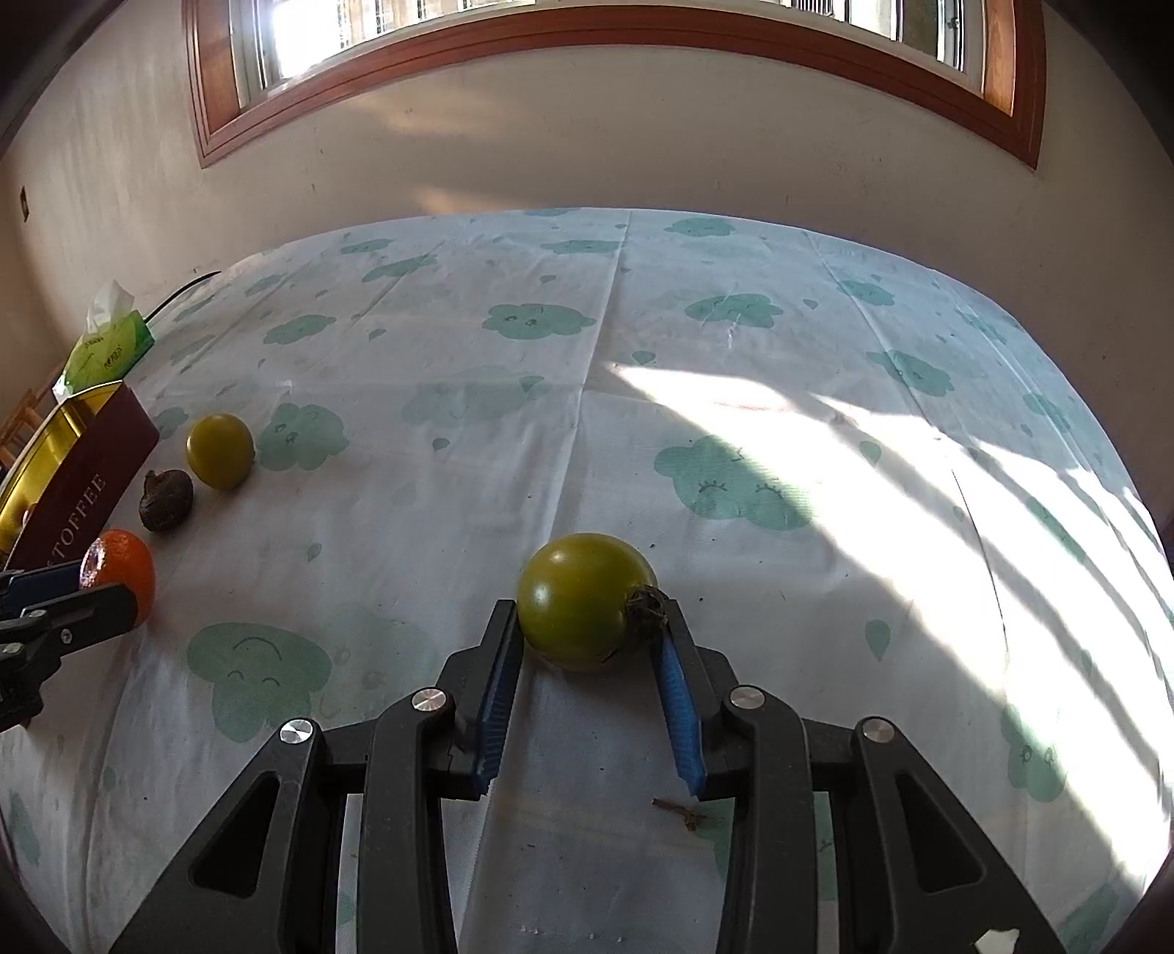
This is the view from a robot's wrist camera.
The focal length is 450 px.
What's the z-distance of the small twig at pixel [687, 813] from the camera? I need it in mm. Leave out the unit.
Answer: 92
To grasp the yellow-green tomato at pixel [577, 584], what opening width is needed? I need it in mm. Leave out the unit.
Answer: 28
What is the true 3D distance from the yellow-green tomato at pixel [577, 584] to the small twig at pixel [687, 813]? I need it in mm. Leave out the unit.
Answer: 67
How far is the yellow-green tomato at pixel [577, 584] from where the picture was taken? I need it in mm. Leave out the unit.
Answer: 103
